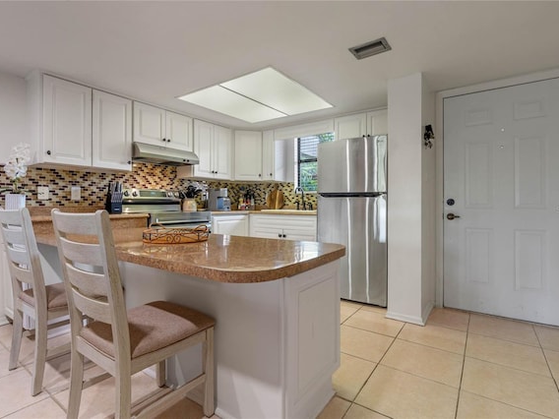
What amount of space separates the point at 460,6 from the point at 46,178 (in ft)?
11.5

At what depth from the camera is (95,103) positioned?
277 centimetres

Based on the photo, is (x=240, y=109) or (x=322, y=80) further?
(x=240, y=109)

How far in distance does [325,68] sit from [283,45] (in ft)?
1.57

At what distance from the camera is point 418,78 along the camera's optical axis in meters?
2.46

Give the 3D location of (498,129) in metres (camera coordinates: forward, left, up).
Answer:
(2.65, -1.97, 0.72)

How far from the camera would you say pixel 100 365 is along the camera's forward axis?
1084 millimetres

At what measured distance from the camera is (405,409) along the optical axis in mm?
1447

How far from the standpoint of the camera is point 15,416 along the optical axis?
1376mm

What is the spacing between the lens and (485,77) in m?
2.56

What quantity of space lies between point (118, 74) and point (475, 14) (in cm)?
266

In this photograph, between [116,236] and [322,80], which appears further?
[322,80]

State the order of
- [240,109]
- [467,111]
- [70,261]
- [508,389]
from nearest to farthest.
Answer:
[70,261] → [508,389] → [467,111] → [240,109]

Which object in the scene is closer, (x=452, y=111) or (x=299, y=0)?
(x=299, y=0)

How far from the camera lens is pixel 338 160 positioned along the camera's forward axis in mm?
3067

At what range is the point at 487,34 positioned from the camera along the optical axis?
1925mm

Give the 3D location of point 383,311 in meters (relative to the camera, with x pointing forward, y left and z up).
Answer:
(2.80, -0.99, -0.97)

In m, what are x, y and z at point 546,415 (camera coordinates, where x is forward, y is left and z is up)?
(1.41, -1.28, -0.99)

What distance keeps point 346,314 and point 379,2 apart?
240 cm

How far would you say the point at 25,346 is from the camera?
2045mm

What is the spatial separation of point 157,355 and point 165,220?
2.31m

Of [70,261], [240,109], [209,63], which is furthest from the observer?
[240,109]

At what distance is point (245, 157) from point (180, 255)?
3.32 metres
